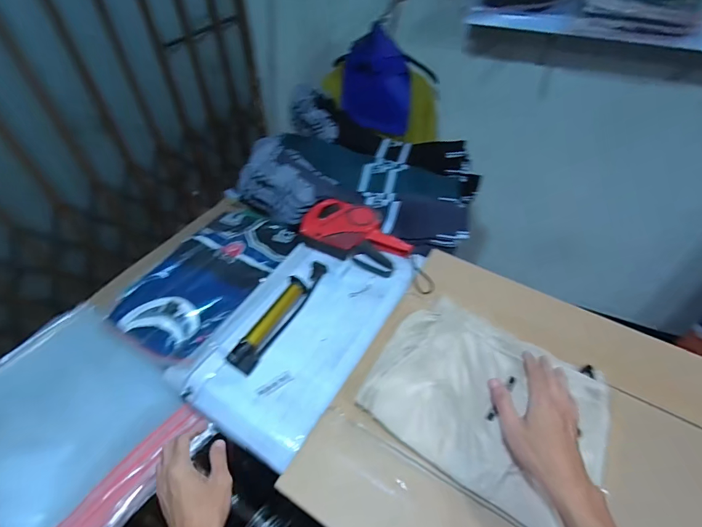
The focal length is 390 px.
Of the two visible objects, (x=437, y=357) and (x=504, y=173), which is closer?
(x=437, y=357)

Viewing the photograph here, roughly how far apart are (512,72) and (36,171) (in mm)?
1728

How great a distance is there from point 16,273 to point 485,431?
1638mm

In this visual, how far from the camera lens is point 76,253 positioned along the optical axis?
154.7 cm

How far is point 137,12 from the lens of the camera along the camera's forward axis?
1421 millimetres

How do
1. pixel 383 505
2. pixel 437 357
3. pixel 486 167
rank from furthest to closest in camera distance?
pixel 486 167 > pixel 437 357 > pixel 383 505

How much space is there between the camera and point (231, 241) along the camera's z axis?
0.86 metres

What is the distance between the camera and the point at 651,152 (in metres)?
1.45

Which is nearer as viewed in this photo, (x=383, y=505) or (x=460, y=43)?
(x=383, y=505)

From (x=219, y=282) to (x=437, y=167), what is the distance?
2.010 ft

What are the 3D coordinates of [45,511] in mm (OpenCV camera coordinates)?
(-454, 369, 578)

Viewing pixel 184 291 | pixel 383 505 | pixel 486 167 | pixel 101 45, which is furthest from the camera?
pixel 486 167

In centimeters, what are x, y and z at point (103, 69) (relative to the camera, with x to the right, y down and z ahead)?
(-88.9, -69.5, 139.8)

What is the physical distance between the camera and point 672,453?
0.58 meters

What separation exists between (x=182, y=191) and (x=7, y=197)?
0.67 meters

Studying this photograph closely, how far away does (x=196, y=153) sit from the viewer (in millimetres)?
1878

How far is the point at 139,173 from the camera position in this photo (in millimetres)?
1676

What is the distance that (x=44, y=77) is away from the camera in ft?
4.17

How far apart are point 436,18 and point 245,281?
1229 mm

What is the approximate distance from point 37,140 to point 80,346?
3.098 feet

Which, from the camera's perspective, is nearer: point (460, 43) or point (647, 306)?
point (460, 43)

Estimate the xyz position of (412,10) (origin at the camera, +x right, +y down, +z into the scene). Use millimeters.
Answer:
(225, -920, 1414)

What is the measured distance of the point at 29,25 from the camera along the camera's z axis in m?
1.19
